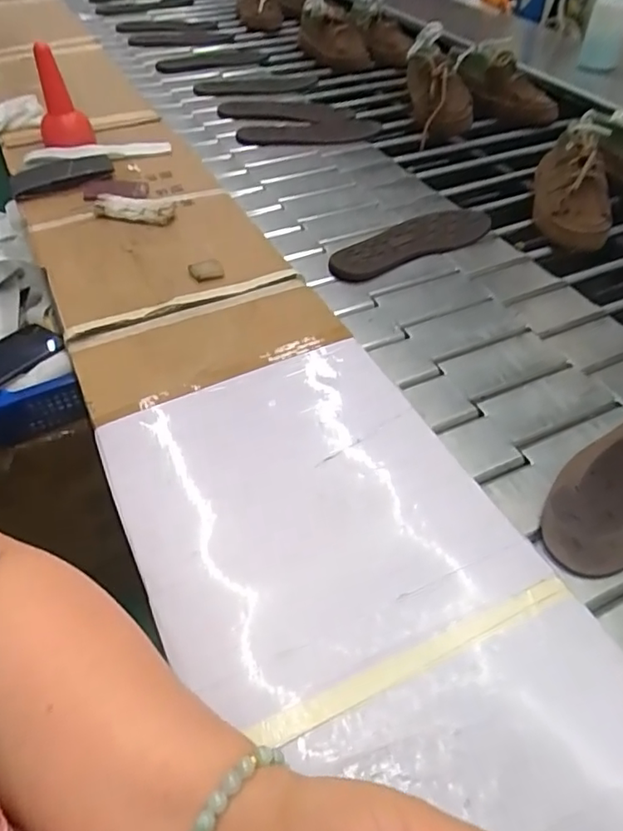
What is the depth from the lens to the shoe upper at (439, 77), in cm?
103.3
